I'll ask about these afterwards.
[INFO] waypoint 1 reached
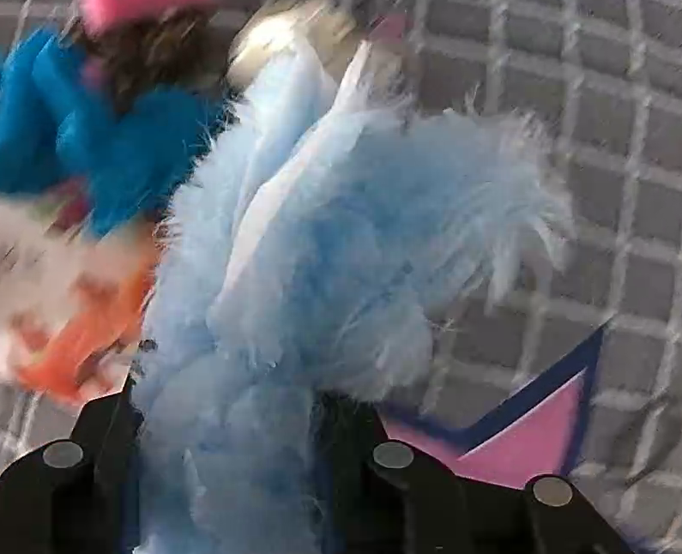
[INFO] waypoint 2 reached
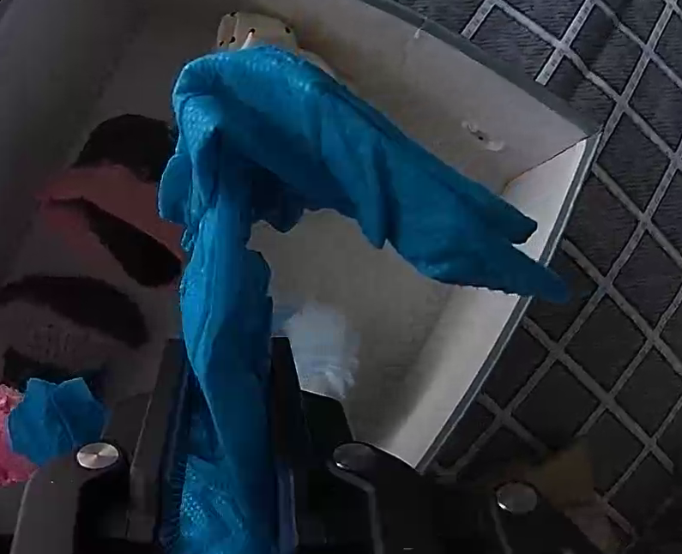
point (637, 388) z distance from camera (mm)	237
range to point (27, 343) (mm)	196
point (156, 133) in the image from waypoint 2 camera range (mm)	198
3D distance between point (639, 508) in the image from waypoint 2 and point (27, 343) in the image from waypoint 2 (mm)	320
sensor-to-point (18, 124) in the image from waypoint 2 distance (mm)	185
